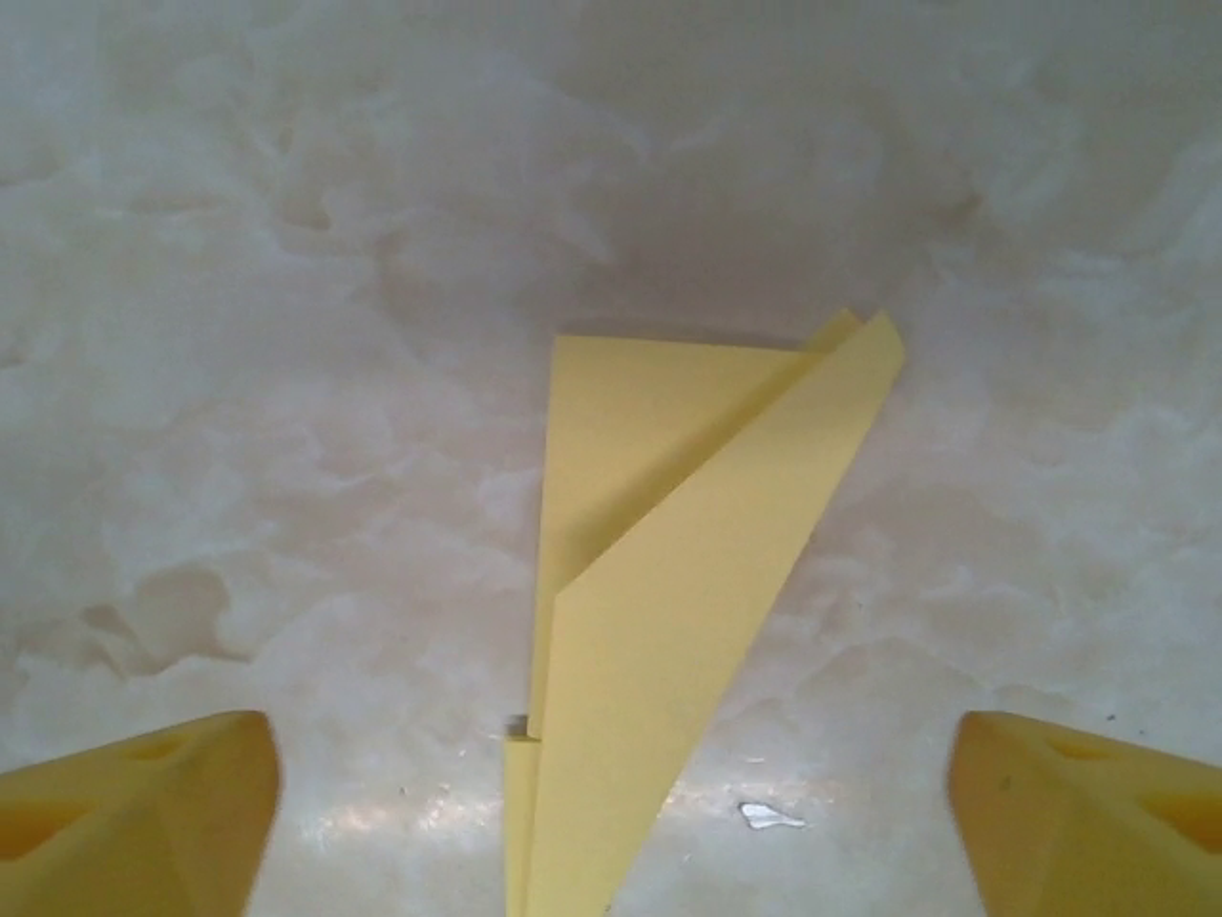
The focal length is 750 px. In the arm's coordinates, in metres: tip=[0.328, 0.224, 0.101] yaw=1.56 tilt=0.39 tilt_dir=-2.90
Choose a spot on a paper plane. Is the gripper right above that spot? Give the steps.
Paper plane: at (669, 612)
Spot straight below the gripper: (648, 588)
Offset right in the image ≈ 0.004 m
Offset up in the image ≈ -0.006 m
Image right, in the arm's axes = (cos(yaw), sin(yaw)) = (cos(1.56), sin(1.56)) = (0.011, 1.000)
Image up, in the arm's axes = (-sin(yaw), cos(yaw)) = (-1.000, 0.011)
Move = offset right × image right + offset up × image up = 0.004 × (0.011, 1.000) + (-0.006) × (-1.000, 0.011) = (0.006, 0.004) m
New position = tip + move = (0.328, 0.224) + (0.006, 0.004) = (0.334, 0.228) m
Length of the move = √(0.006² + 0.004²) = 0.007 m
Lined up (within 0.02 m)? 0.007 < 0.02, so yes
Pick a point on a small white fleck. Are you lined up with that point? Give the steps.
Small white fleck: at (770, 818)
Spot straight below the gripper: (648, 588)
Offset right in the image ≈ 0.030 m
Offset up in the image ≈ -0.061 m
Image right, in the arm's axes = (cos(yaw), sin(yaw)) = (cos(1.56), sin(1.56)) = (0.011, 1.000)
Image up, in the arm's axes = (-sin(yaw), cos(yaw)) = (-1.000, 0.011)
Move = offset right × image right + offset up × image up = 0.030 × (0.011, 1.000) + (-0.061) × (-1.000, 0.011) = (0.061, 0.029) m
New position = tip + move = (0.328, 0.224) + (0.061, 0.029) = (0.389, 0.253) m
Length of the move = √(0.061² + 0.029²) = 0.068 m
Lined up (within 0.02 m)? 0.068 ≥ 0.02, so no
